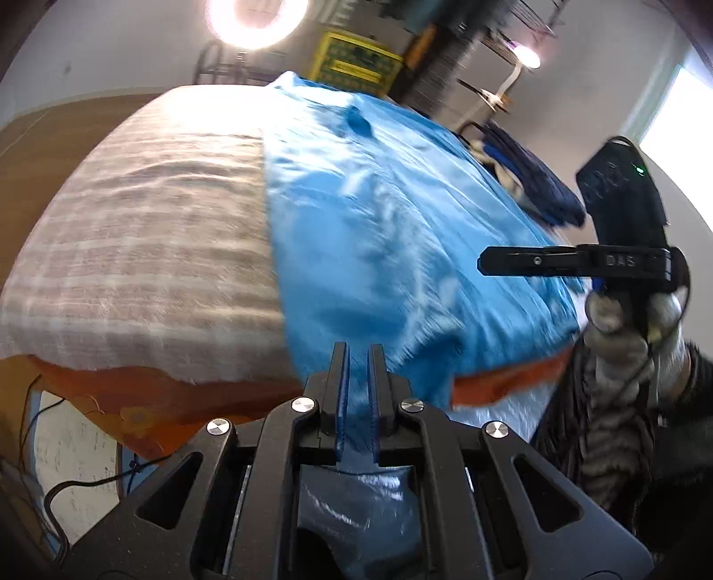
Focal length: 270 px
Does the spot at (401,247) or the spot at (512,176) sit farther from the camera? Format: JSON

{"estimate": "spot at (512,176)"}

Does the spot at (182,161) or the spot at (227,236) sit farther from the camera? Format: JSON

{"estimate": "spot at (182,161)"}

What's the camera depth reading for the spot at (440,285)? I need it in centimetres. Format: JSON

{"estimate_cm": 25.0}

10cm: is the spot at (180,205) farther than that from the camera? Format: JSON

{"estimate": true}

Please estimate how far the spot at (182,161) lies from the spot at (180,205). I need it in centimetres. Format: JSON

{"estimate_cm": 9.8}

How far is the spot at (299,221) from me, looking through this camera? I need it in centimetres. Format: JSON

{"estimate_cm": 24.4}

